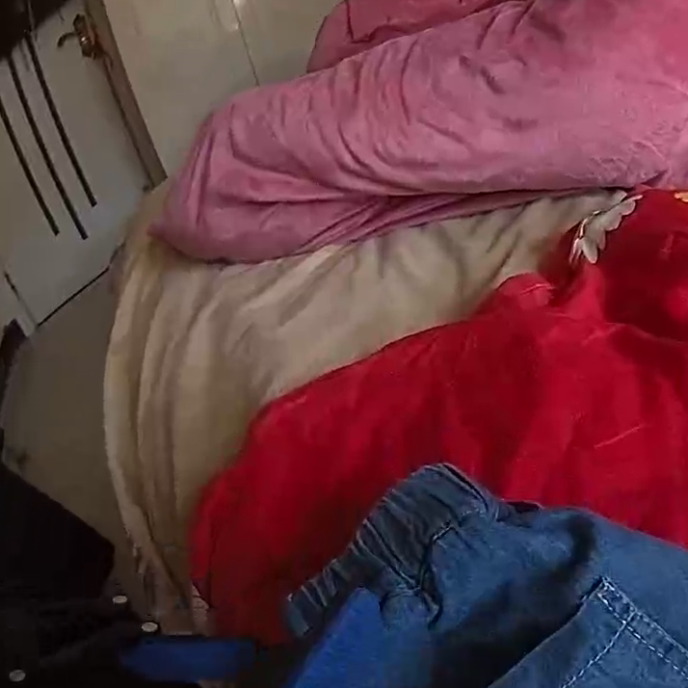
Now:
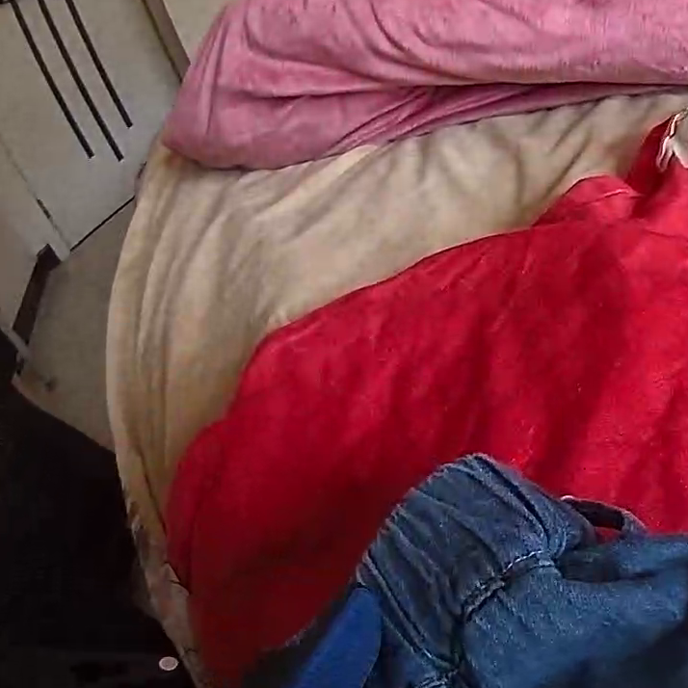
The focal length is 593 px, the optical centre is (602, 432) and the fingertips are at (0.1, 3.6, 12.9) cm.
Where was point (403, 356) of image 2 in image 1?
[376, 415]
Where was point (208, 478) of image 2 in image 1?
[222, 517]
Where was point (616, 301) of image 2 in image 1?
[534, 370]
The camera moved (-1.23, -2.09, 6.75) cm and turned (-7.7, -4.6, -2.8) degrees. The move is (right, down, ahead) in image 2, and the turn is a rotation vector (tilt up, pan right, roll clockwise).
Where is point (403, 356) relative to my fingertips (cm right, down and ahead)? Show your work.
Same point in image 1: (376, 415)
Lens distortion: too large to triangulate
Depth ~ 21.2 cm
Right of the camera ~ -7.5 cm
Down from the camera ~ -2.9 cm
Offset = (right, down, depth) - fingertips = (-7.5, -2.9, 21.2) - (0.1, 3.6, 12.9) = (-7.6, -6.5, 8.3) cm
Between the fingers? no
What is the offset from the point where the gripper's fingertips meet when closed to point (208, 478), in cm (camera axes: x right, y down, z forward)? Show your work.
Same point in image 1: (222, 517)
Lens distortion: too large to triangulate
Depth ~ 18.2 cm
Right of the camera ~ -14.4 cm
Down from the camera ~ 1.7 cm
Offset = (right, down, depth) - fingertips = (-14.4, 1.7, 18.2) - (0.1, 3.6, 12.9) = (-14.5, -1.9, 5.3) cm
Between the fingers? no
